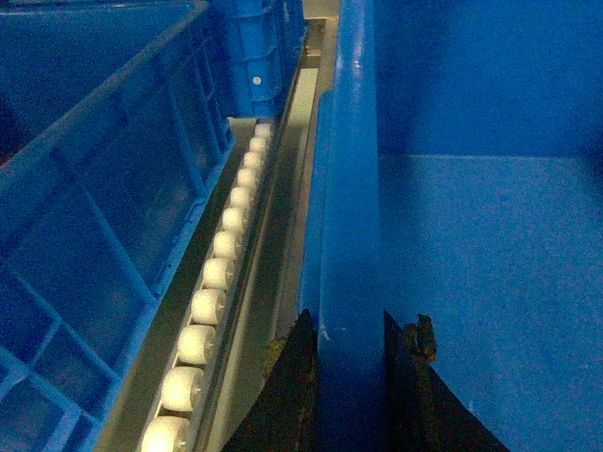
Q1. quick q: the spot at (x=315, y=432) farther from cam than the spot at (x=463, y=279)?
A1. no

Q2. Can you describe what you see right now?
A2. I see blue plastic bins on either side of a metal track lined with small off-white rollers, with the dark tips of my gripper at the bottom of the view.

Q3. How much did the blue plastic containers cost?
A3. I can't tell from the photo.

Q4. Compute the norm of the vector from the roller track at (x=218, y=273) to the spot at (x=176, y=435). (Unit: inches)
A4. They're about 5.4 in apart.

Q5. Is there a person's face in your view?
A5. No, there isn't.

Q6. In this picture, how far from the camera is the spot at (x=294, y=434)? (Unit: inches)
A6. 2.7 in from the camera.

